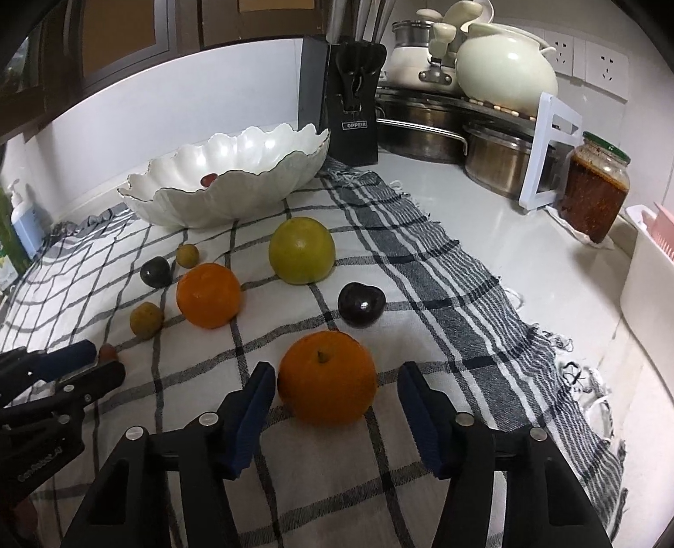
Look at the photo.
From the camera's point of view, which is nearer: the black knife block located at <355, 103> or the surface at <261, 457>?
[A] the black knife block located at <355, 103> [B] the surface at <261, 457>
B
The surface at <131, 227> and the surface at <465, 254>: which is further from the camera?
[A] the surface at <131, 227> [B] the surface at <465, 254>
A
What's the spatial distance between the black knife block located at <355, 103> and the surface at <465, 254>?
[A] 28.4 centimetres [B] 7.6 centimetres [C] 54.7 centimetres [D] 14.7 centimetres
A
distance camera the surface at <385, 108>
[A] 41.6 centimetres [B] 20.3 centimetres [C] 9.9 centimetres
A
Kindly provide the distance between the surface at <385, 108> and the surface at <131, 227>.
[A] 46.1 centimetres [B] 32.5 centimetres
A
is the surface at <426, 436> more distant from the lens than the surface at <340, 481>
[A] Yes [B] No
B
